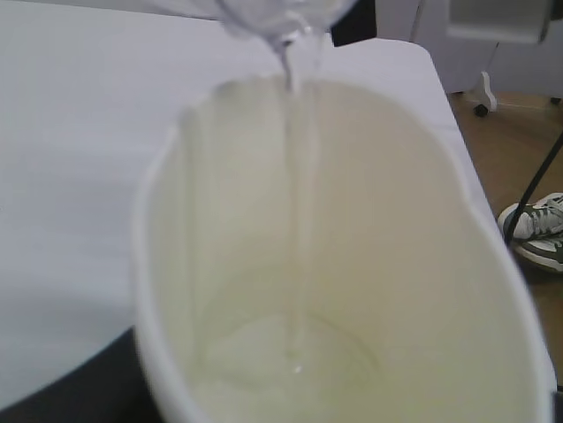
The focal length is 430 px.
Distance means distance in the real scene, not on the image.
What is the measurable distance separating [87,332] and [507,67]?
1822mm

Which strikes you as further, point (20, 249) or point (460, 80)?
point (460, 80)

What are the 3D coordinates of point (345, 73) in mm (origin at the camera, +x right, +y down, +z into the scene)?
(59, -128, 398)

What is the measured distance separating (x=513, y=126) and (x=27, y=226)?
173.1cm

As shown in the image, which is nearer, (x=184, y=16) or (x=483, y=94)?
(x=184, y=16)

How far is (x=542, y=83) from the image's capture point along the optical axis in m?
1.679

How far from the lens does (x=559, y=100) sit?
1.770 meters

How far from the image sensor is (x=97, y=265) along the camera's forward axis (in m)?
0.220

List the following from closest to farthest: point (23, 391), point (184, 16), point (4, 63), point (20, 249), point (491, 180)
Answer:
point (23, 391), point (20, 249), point (4, 63), point (184, 16), point (491, 180)

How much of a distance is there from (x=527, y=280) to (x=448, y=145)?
0.968 metres

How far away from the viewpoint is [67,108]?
32.3cm

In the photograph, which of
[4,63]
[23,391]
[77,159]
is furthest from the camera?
[4,63]

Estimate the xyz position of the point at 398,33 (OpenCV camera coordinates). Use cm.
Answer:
(41.5, -63.4, 153.6)

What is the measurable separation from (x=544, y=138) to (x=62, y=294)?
173.3 cm

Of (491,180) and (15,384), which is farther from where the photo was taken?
(491,180)

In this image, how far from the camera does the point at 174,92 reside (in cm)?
35.2

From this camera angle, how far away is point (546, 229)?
3.612 ft

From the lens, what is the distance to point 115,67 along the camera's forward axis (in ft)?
1.231

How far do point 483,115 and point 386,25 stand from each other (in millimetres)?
512

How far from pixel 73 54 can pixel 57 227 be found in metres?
0.222

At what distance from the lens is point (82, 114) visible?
0.318 m

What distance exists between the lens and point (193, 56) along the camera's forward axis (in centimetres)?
40.3

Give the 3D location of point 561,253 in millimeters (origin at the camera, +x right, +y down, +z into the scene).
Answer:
(688, 103, 1081)
